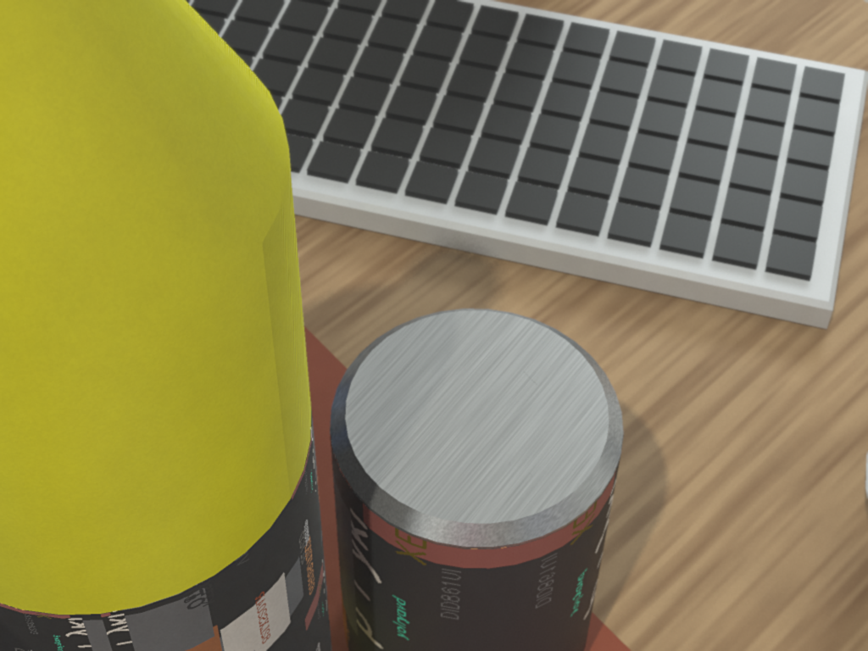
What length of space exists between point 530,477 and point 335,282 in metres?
0.20

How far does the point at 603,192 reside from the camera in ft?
1.85

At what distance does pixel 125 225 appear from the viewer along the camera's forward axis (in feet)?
0.77

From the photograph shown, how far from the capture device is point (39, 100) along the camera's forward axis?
0.22 metres

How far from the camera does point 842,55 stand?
640 millimetres

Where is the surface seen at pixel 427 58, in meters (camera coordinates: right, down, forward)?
(-0.003, -0.106, 0.610)

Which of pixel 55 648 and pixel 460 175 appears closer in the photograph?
pixel 55 648

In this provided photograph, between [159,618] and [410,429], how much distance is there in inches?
3.80

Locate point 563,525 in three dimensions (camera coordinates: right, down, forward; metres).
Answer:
(0.031, 0.048, 0.368)

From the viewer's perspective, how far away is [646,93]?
60.3 centimetres

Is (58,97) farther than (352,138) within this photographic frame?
No

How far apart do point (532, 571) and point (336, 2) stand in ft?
1.08

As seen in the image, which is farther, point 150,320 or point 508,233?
point 508,233

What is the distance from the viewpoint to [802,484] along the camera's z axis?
0.50 metres

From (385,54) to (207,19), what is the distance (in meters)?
0.08

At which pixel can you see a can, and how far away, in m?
[472, 485], 0.371 m

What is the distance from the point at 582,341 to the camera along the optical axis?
0.54 meters

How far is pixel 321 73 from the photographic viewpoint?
0.60m
